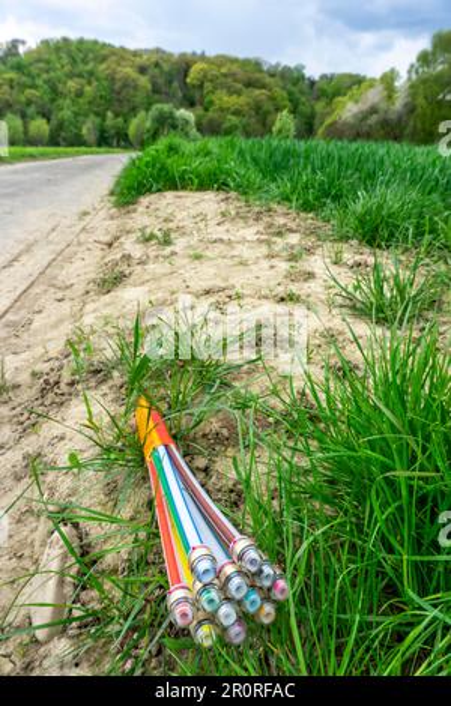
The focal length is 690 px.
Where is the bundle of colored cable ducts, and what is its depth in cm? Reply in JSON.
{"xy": [203, 549], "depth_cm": 84.3}
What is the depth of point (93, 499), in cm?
95.5
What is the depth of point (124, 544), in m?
0.92
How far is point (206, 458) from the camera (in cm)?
97.3
